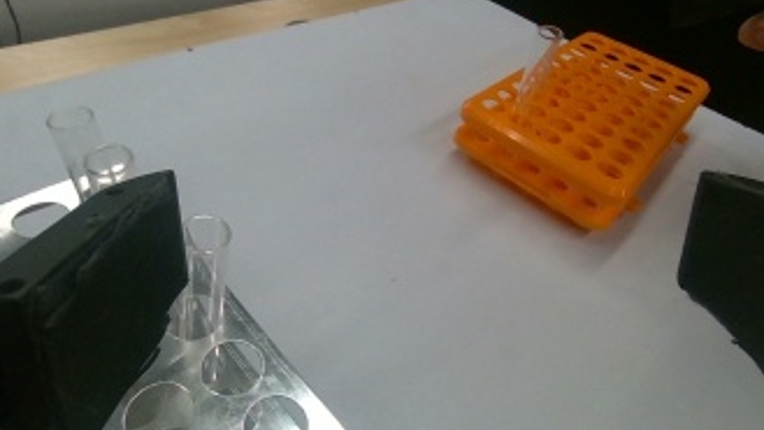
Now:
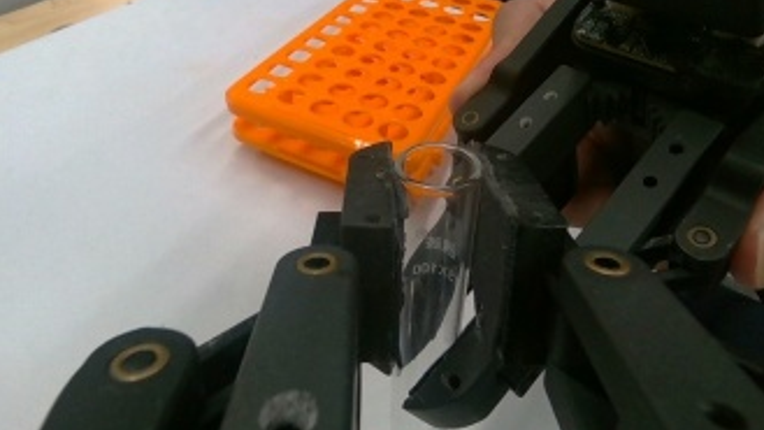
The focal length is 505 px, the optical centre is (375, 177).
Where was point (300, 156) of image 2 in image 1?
[514, 173]
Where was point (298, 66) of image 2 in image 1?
[522, 96]
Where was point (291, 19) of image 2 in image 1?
[492, 55]
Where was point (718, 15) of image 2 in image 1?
out of view
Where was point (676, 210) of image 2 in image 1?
out of view
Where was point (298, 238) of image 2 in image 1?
[505, 241]
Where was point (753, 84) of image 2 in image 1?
out of view
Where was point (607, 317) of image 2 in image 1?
out of view
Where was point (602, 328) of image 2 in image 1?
on the gripper
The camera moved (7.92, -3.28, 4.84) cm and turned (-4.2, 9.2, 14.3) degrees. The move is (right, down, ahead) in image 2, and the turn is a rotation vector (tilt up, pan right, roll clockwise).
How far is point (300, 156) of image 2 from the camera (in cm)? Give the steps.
In image 1: (514, 173)
Lens distortion: small
Corrected for the turn = (514, 173) rotated by (4.2, -9.2, -14.3) degrees = (421, 113)
Parallax in x = 421 − 300 = 121 px
Pixels from centre = 421 − 375 = 46 px
Depth = (focal length × move right − pixels from centre × move ahead) ÷ parallax = (505 × 7.92 − 46 × 4.84) ÷ 121 = (3999.6 − 222.64) ÷ 121 = 3776.96 ÷ 121 = 31.2 cm
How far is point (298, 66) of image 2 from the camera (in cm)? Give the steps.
In image 1: (522, 96)
Lens distortion: small
Corrected for the turn = (522, 96) rotated by (4.2, -9.2, -14.3) degrees = (411, 37)
Parallax in x = 411 − 298 = 113 px
Pixels from centre = 411 − 375 = 36 px
Depth = (focal length × move right − pixels from centre × move ahead) ÷ parallax = (505 × 7.92 − 36 × 4.84) ÷ 113 = (3999.6 − 174.24) ÷ 113 = 3825.36 ÷ 113 = 33.9 cm
